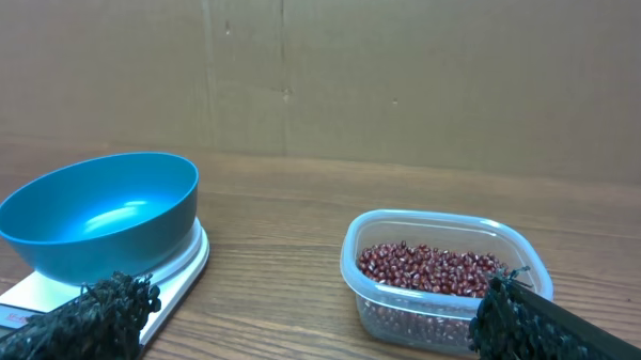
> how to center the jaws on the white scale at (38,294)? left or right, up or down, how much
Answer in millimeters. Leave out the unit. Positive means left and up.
254, -164
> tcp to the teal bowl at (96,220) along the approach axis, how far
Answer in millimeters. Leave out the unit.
247
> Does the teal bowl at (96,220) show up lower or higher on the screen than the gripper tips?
higher
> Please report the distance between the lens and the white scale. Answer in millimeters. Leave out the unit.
312
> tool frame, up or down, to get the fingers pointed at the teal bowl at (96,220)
down
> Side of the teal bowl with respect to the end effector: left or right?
left
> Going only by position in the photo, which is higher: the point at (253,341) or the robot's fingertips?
the robot's fingertips
